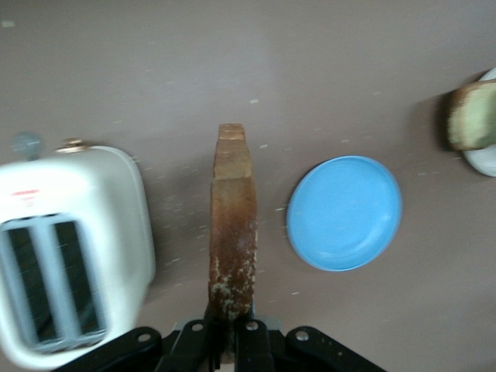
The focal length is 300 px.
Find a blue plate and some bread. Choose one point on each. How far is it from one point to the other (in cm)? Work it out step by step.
Blue plate: at (345, 205), depth ≈ 51.1 cm
Bread: at (473, 116), depth ≈ 46.0 cm
Difference across the image ≈ 23.0 cm
Depth difference = 51.1 - 46.0 = 5.1 cm
Total distance = √(difference across the image² + depth difference²) = √(23.0² + 5.1²) = 23.6 cm
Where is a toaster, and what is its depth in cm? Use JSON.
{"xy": [78, 259], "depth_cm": 32.8}
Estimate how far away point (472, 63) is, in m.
0.51
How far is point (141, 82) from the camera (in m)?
0.42
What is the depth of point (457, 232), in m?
0.57
